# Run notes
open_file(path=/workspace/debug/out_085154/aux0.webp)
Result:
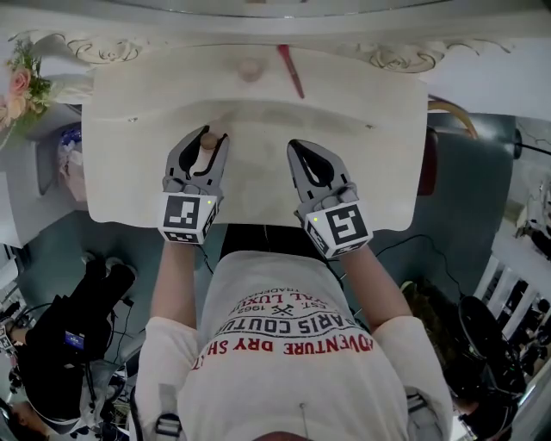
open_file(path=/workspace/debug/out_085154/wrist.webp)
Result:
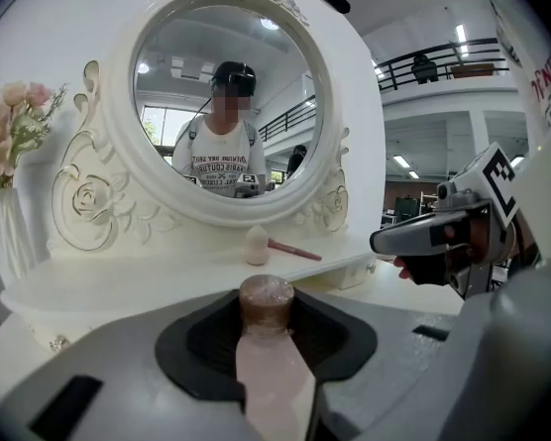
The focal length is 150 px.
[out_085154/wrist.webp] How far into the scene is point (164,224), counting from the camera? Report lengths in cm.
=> 20.0 cm.
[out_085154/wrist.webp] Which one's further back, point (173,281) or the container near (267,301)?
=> Point (173,281).
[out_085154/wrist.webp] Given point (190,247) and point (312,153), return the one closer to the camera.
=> Point (190,247).
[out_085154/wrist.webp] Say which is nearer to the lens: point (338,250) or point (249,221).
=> Point (249,221).
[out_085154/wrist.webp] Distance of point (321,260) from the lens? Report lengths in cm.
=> 25.6 cm.
